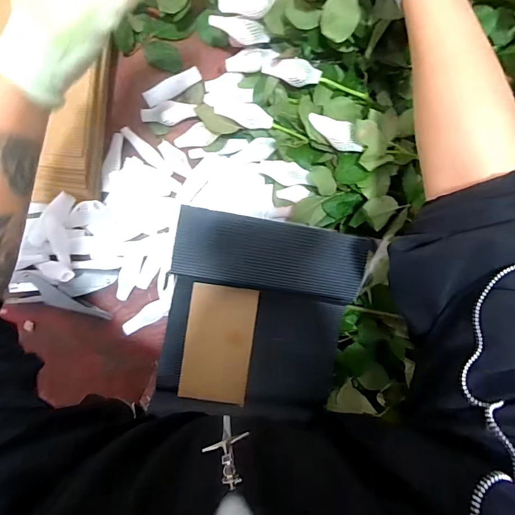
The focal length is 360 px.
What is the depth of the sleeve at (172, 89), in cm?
53.4
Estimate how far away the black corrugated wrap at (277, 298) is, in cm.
41.8
